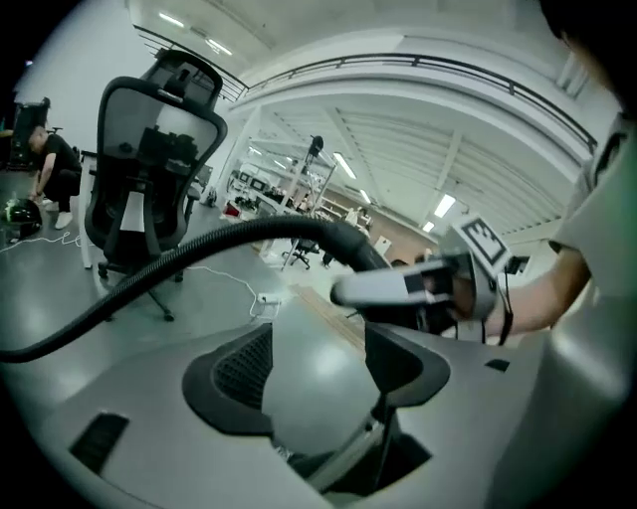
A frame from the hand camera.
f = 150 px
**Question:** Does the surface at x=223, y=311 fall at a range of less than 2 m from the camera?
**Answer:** Yes.

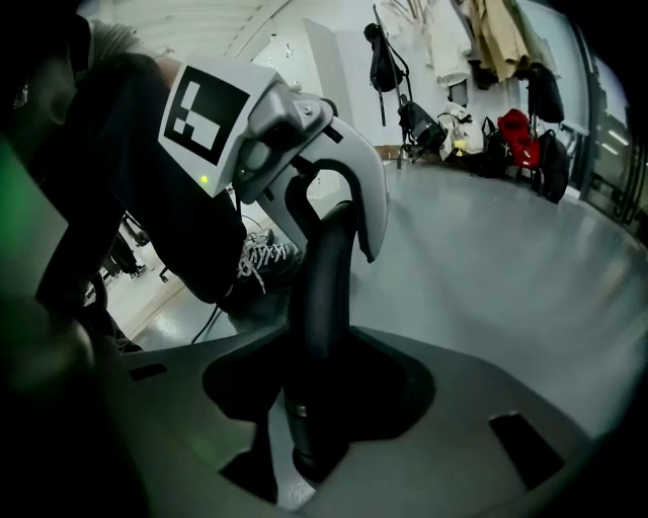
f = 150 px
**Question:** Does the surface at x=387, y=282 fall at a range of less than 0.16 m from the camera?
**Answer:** No.

